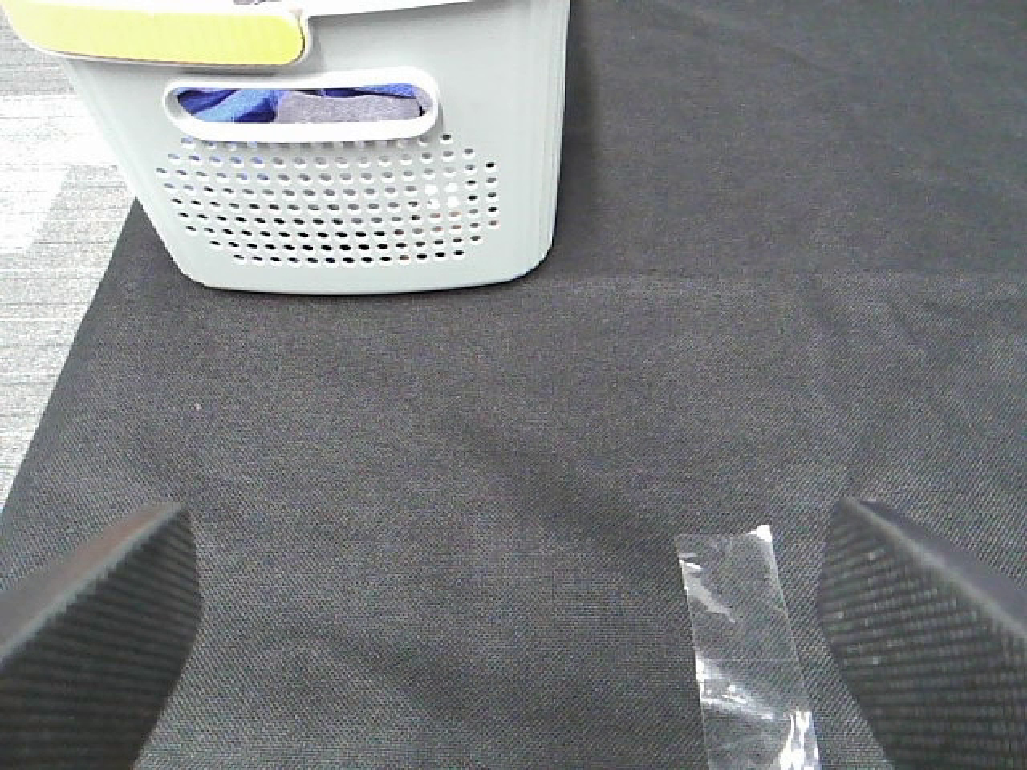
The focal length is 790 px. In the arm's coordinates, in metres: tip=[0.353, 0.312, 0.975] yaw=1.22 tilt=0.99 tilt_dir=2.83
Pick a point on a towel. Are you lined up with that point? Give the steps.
Towel: at (339, 108)
Where the gripper would land if lowered vertically: below the image
Offset right in the image ≈ -0.086 m
Offset up in the image ≈ 0.270 m
Image right, in the arm's axes = (cos(yaw), sin(yaw)) = (cos(1.22), sin(1.22)) = (0.344, 0.939)
Image up, in the arm's axes = (-sin(yaw), cos(yaw)) = (-0.939, 0.344)
Move = offset right × image right + offset up × image up = -0.086 × (0.344, 0.939) + 0.270 × (-0.939, 0.344) = (-0.283, 0.012) m
Target = tip + move = (0.353, 0.312) + (-0.283, 0.012) = (0.070, 0.324) m
Distance to move = √((-0.283)² + 0.012²) = 0.283 m
Lined up (within 0.02 m)? 0.283 ≥ 0.02, so no
